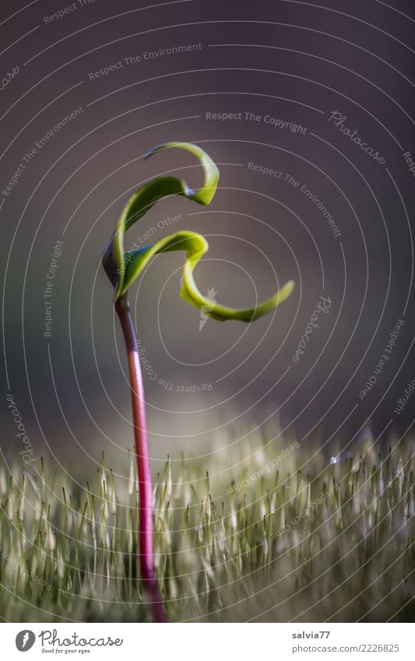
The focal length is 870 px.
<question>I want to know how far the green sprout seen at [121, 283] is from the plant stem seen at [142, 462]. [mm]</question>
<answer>18 mm</answer>
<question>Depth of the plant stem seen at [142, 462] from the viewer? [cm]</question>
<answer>8.7 cm</answer>
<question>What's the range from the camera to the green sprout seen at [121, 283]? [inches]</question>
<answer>3.2 in</answer>
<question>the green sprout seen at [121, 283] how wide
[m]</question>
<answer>0.016 m</answer>
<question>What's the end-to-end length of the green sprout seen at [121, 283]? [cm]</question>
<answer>4.7 cm</answer>
